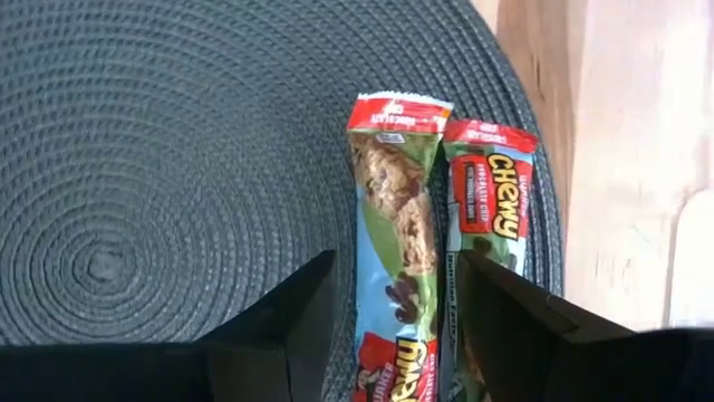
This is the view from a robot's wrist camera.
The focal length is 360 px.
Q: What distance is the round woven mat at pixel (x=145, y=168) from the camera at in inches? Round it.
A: Its depth is about 5 inches.
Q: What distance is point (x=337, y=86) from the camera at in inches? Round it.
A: Its depth is about 6 inches.
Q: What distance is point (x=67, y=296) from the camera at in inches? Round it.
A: Its depth is about 5 inches.
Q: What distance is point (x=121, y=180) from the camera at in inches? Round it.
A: Its depth is about 5 inches.
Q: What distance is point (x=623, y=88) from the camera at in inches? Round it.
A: Its depth is about 7 inches.
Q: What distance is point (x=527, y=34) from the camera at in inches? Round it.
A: Its depth is about 6 inches.
